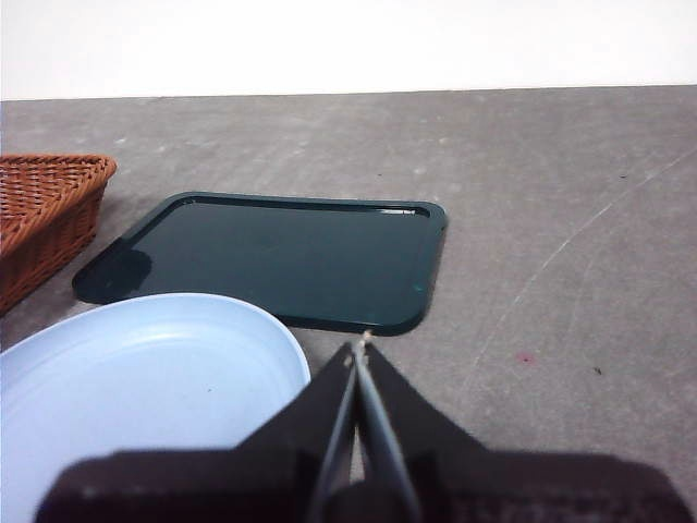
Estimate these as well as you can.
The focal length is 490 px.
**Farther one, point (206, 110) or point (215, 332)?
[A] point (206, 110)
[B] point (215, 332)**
A

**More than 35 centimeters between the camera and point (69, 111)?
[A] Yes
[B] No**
A

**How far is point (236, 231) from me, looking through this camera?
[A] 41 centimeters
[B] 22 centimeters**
A

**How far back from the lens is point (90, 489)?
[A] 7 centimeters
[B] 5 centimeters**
B

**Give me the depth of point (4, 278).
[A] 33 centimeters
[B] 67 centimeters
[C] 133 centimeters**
A

